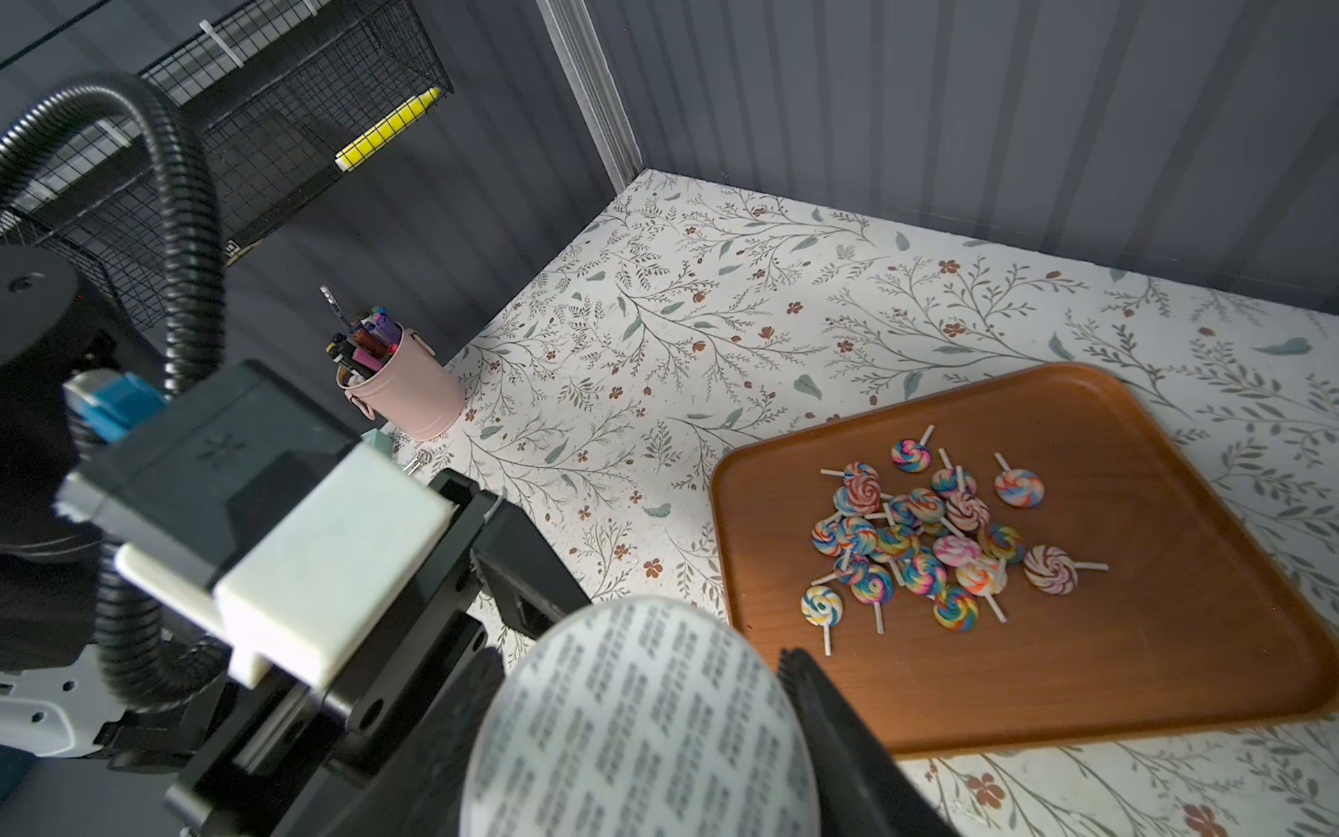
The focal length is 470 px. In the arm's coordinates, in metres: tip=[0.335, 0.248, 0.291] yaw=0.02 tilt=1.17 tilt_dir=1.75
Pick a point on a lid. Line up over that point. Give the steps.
Lid: at (646, 724)
Where the gripper would land: (651, 678)
Error right in the picture ≈ 0.009 m
Error up in the picture ≈ -0.011 m
Picture right, in the arm's axes = (cos(yaw), sin(yaw)) = (cos(0.02), sin(0.02)) = (1.000, 0.020)
Picture up, in the arm's axes = (-sin(yaw), cos(yaw)) = (-0.020, 1.000)
Move = error right × picture right + error up × picture up = 0.009 × (1.000, 0.020) + (-0.011) × (-0.020, 1.000) = (0.009, -0.011) m
Goal = tip + move = (0.335, 0.248) + (0.009, -0.011) = (0.344, 0.237) m
Length of the move = √(0.009² + (-0.011)²) = 0.014 m
Lined up to begin with (within 0.02 m)? 0.014 < 0.02, so yes
